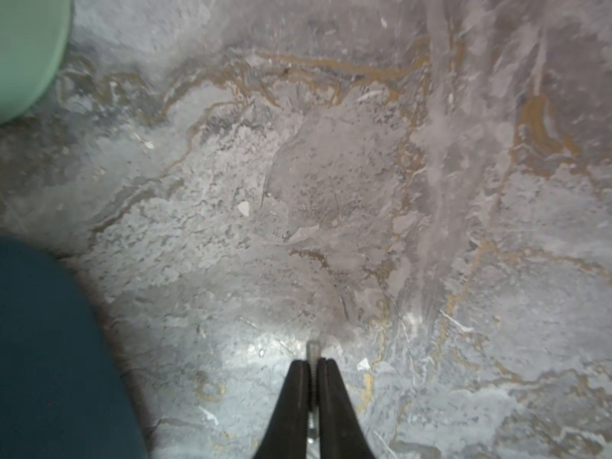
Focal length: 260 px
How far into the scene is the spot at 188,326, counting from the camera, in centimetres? about 12.4cm
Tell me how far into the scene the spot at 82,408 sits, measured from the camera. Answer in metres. about 0.101m
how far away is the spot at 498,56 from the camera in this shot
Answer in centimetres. about 9.4cm
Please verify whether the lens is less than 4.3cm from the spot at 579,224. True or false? false
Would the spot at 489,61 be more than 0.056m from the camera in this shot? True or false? true
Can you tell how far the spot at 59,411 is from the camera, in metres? about 0.093m
